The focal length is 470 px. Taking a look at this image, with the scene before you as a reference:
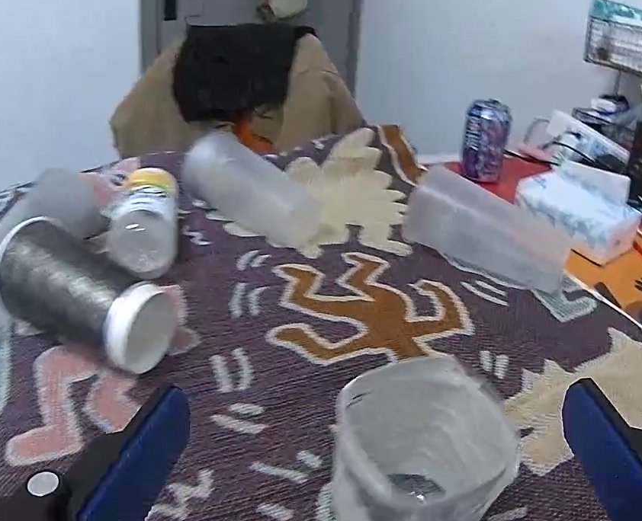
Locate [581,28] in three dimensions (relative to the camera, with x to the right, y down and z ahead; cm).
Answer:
(60.5, -55.8, 89.0)

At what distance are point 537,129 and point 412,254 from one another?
0.587 metres

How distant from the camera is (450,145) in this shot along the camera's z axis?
146.2 cm

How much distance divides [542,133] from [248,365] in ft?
2.544

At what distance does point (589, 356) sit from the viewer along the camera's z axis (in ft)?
1.084

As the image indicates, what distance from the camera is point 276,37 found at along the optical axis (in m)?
0.985

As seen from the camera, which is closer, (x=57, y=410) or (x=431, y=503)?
(x=431, y=503)

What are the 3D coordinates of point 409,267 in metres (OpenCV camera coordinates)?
(0.084, 0.007, 0.440)

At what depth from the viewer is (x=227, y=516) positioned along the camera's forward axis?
224 millimetres

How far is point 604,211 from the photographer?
45.3 cm

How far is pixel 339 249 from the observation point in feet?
1.524

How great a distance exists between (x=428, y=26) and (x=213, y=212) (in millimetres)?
1243

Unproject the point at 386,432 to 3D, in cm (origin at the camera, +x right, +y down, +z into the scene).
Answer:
(2.8, 7.8, 20.0)

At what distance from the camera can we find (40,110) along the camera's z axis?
4.750 ft

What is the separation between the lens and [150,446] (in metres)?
0.092

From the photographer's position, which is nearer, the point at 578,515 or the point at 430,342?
the point at 578,515

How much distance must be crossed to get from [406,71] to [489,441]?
5.284ft

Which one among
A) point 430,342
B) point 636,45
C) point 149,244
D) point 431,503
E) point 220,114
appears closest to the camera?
point 431,503

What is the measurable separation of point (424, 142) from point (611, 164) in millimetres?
946

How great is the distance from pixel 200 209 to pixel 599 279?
456 mm

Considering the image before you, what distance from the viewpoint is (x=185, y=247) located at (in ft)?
1.506

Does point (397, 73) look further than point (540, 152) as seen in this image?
Yes

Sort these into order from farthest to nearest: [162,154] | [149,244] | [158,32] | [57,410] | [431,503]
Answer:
[158,32]
[162,154]
[149,244]
[57,410]
[431,503]
